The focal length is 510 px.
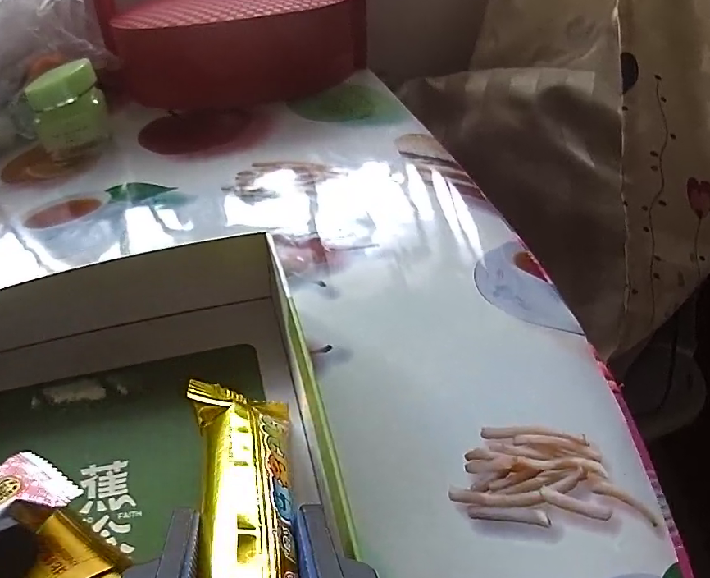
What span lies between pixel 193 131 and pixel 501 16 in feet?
1.453

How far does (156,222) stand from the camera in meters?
0.253

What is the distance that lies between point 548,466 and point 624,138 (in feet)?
1.399

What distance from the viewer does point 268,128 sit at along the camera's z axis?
33.5cm

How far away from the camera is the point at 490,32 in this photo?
573mm

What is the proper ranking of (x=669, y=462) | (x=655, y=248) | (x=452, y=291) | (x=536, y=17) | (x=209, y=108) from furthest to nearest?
(x=669, y=462) > (x=536, y=17) > (x=655, y=248) > (x=209, y=108) > (x=452, y=291)

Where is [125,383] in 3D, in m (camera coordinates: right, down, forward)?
(-0.087, 0.034, 0.175)

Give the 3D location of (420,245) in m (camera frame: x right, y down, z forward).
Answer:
(0.032, -0.021, 0.242)

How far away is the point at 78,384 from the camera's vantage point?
0.565 ft

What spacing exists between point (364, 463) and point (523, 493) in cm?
5.6

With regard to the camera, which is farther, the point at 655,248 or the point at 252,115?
the point at 655,248

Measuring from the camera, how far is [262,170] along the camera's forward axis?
292 millimetres

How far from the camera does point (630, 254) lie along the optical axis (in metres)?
0.467

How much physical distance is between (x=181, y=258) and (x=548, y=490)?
15.7 cm

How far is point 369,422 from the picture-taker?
0.171 m

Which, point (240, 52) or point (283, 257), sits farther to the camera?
point (240, 52)

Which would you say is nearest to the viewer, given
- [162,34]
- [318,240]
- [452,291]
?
[452,291]

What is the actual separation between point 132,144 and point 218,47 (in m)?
0.096

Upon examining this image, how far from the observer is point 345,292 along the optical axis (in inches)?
8.54

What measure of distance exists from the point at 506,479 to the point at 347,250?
126 mm

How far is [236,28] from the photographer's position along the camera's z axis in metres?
0.325

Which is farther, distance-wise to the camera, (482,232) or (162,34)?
(162,34)

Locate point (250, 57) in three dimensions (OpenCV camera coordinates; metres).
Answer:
(-0.067, -0.174, 0.343)
